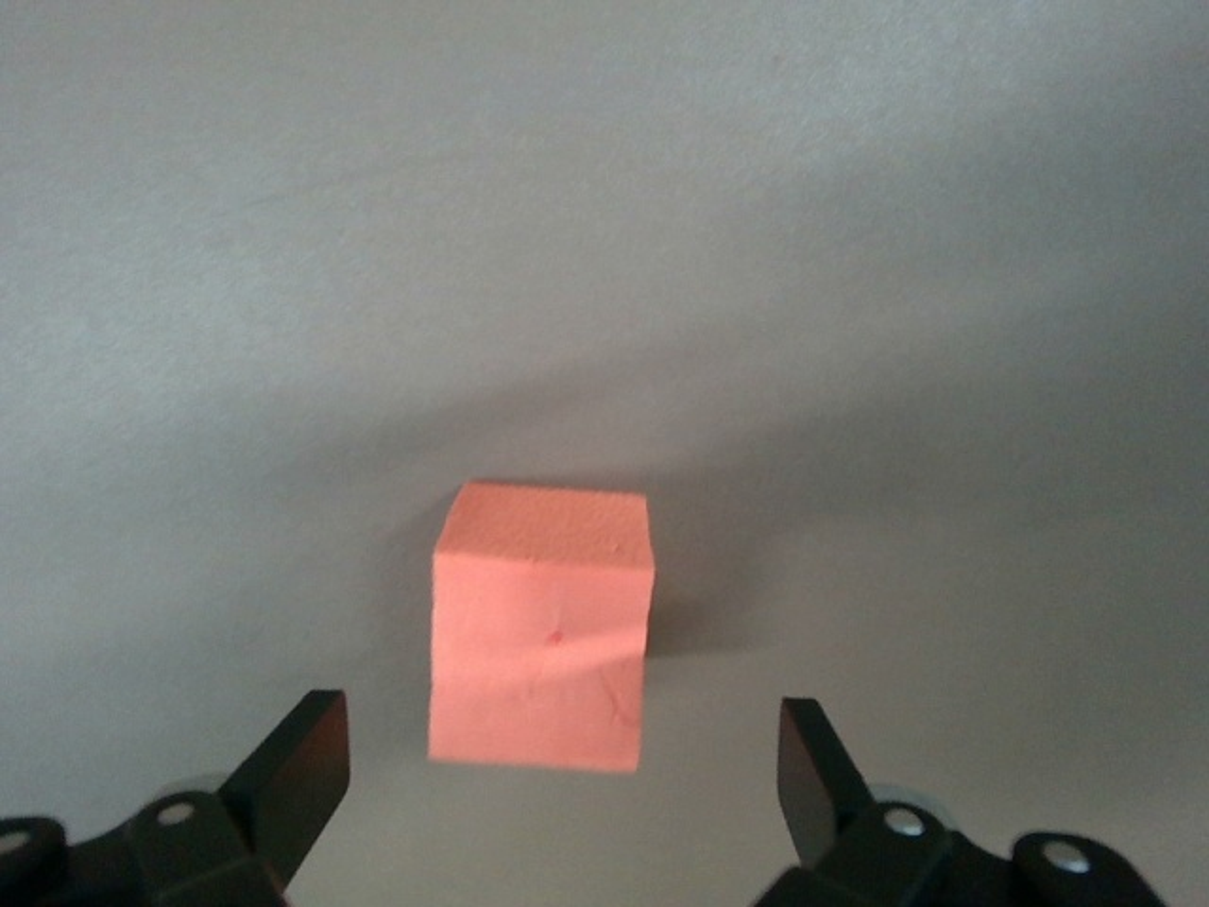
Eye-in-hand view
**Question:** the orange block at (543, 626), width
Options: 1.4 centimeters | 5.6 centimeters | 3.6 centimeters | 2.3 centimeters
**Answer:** 5.6 centimeters

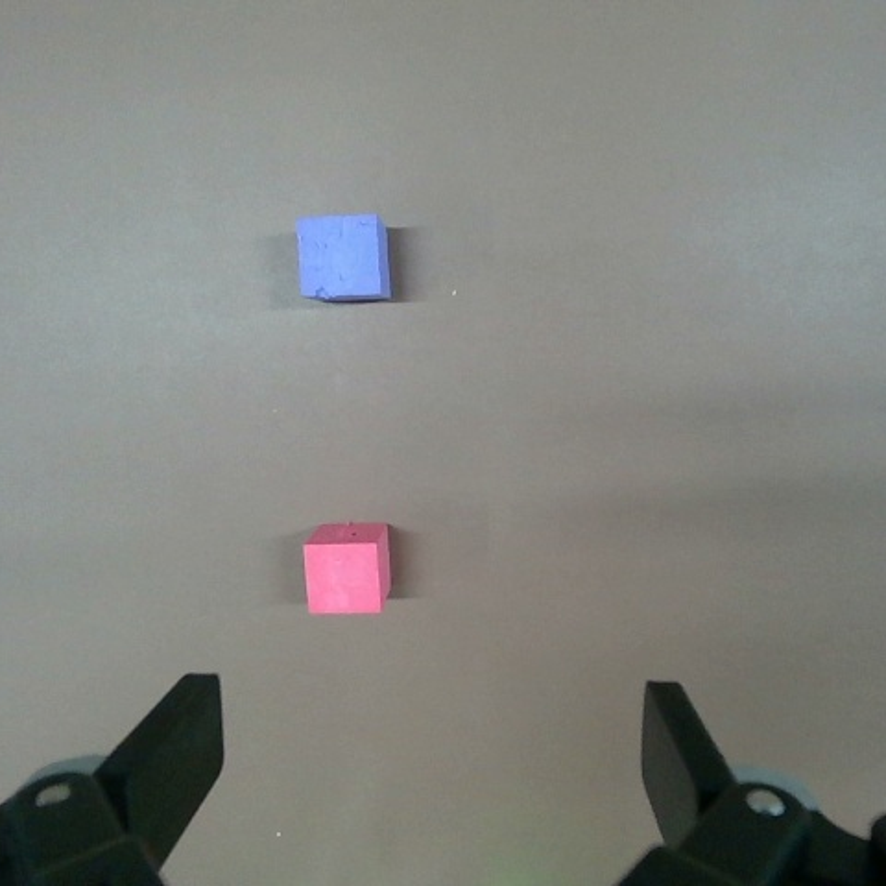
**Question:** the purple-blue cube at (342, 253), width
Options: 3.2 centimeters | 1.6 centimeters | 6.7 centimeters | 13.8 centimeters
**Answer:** 6.7 centimeters

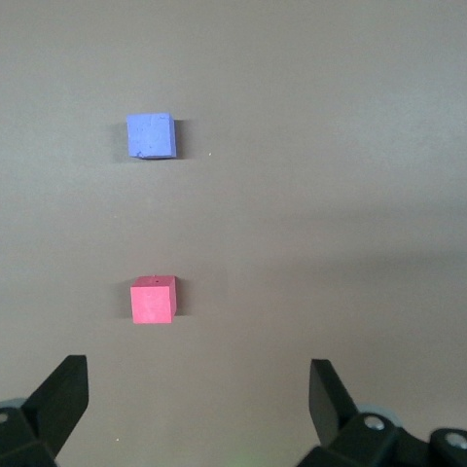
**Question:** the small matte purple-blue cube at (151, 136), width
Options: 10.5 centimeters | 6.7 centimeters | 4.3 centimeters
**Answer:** 6.7 centimeters

